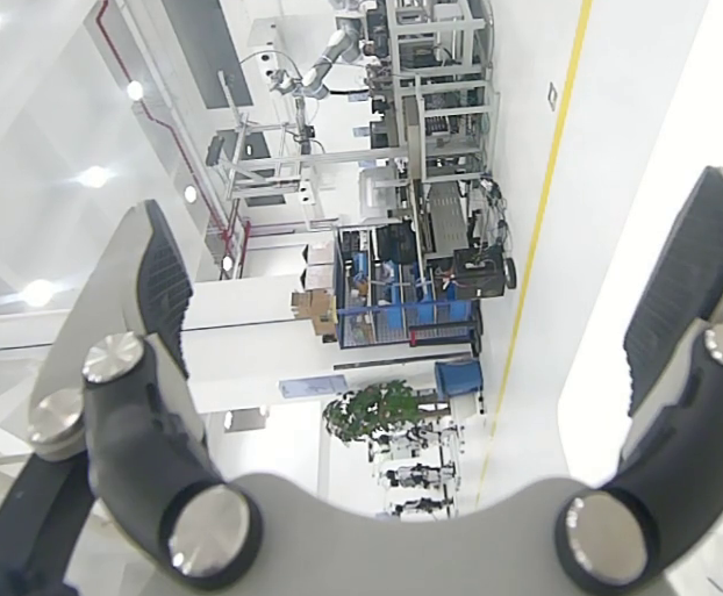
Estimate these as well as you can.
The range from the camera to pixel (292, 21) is 5.8 meters.
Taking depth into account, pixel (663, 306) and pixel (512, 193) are 4.0 meters apart.
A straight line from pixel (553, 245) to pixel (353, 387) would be 3.9 meters long.
